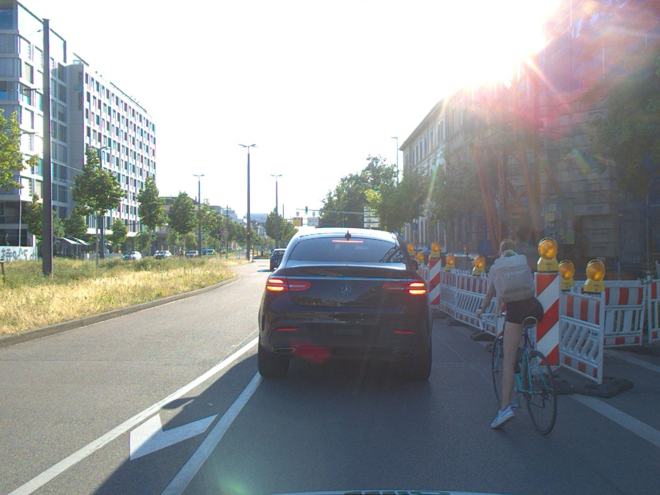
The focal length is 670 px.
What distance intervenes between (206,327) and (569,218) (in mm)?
8457

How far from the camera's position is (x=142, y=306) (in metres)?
15.5

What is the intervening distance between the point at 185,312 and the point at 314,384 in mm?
8876

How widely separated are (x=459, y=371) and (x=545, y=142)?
33.4ft

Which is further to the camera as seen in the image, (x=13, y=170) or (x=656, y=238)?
(x=13, y=170)

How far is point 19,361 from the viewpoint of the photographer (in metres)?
8.90

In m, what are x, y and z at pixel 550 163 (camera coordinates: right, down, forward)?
(5.66, -2.06, 16.87)

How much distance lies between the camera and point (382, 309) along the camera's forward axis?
690 centimetres

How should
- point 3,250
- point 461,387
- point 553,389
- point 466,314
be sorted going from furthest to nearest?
1. point 3,250
2. point 466,314
3. point 461,387
4. point 553,389

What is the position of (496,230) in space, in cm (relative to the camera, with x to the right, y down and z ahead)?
(399, -39, 1583)

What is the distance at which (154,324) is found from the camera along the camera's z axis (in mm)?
13005

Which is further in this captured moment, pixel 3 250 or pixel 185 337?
pixel 3 250

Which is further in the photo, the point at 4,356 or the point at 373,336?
the point at 4,356

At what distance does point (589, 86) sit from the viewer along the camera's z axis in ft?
39.9

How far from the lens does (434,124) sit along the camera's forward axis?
184 ft

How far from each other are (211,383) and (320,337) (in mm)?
1468

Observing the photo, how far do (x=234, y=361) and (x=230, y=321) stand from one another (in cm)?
477

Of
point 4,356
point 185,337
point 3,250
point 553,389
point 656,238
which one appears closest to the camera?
point 553,389

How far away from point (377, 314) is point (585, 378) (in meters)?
2.81

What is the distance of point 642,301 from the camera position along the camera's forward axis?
10056 millimetres

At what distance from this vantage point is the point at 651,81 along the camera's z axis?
11.3 m

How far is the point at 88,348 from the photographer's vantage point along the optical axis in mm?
10033

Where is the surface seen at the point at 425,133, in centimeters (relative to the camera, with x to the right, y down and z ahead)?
(878, -1000, 6088)
